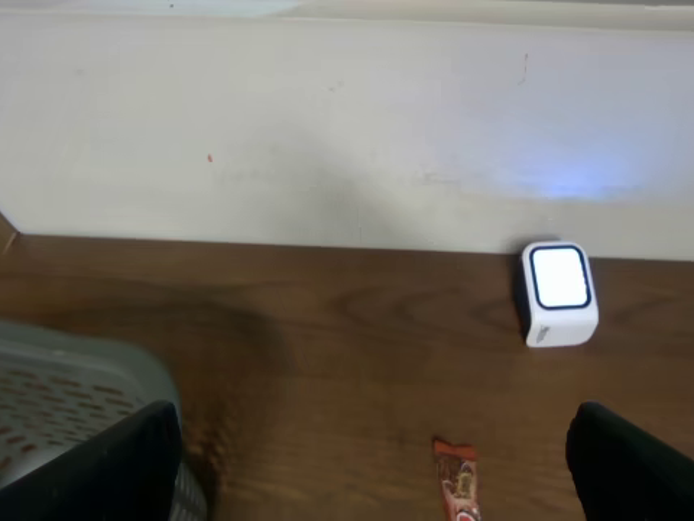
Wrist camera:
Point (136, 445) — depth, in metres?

It's roughly 0.082 metres from the lens.

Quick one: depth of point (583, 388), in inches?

Roughly 23.3 inches from the viewpoint.

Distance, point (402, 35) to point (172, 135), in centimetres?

30.6 centimetres

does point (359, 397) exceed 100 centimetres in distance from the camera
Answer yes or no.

no

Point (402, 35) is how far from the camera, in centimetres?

It's about 45.0 centimetres away.

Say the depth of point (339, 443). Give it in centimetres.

Looks like 56.3 centimetres.

